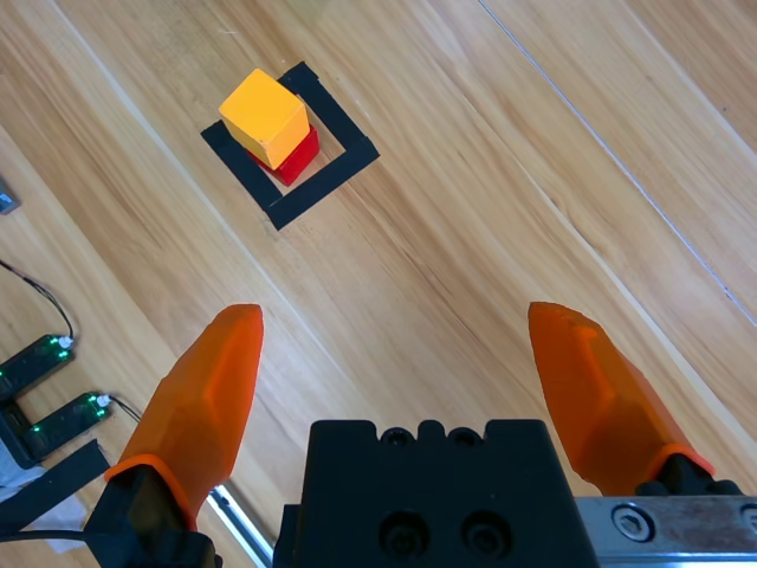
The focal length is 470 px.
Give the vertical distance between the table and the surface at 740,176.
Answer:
0.000 m
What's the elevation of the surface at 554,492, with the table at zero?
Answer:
0.288 m
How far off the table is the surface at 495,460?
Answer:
0.283 m
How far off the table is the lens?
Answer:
0.360 m
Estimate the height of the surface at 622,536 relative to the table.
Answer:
0.286 m
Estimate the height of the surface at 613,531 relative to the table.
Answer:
0.286 m
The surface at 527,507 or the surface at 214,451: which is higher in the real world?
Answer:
the surface at 527,507
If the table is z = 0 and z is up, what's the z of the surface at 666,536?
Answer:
0.287 m
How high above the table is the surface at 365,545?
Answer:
0.294 m
